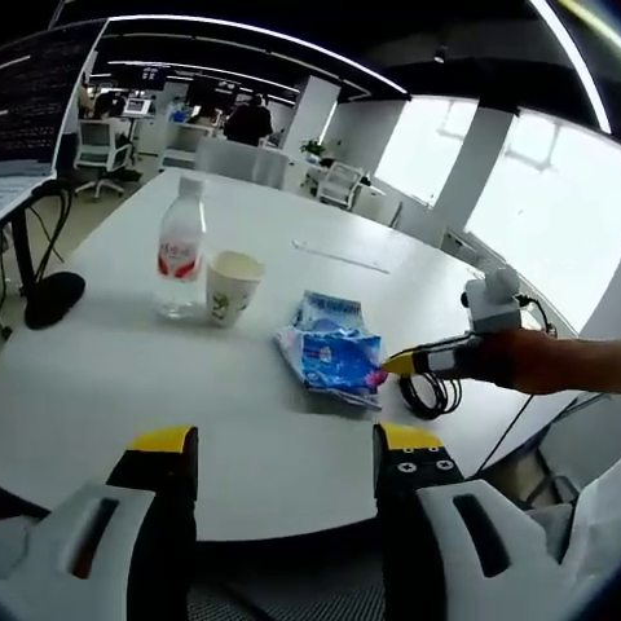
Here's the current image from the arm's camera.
- Which side of the small blue packet located at (327,346), left or right in the camera view, faces away from the paper cup?
- right
- Which is horizontally closer to the image's left edge, the paper cup or the small blue packet located at (327,346)?
- the paper cup
